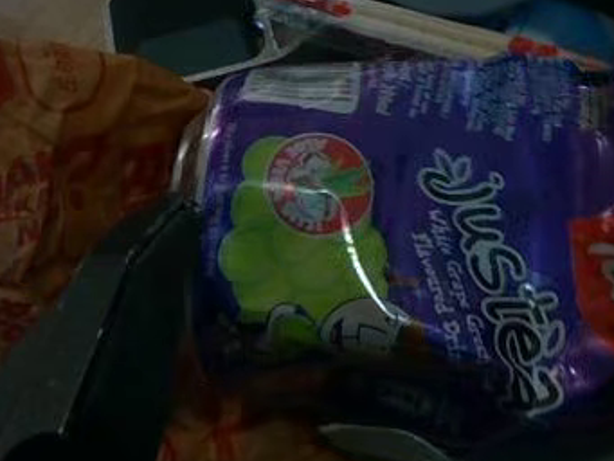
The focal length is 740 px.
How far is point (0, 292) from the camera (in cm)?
13.3
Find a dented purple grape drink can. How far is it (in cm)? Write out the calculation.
Location: (415, 215)
Endpoints: (488, 62), (488, 406)
Apparent size = 406 - 62 = 344 px
True size: about 5.8 cm
Distance from the camera = focal length * true size / apparent size = 740 * 5.8 / 344 = 12.5 cm
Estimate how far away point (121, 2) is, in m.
0.225
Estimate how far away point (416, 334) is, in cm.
10.8
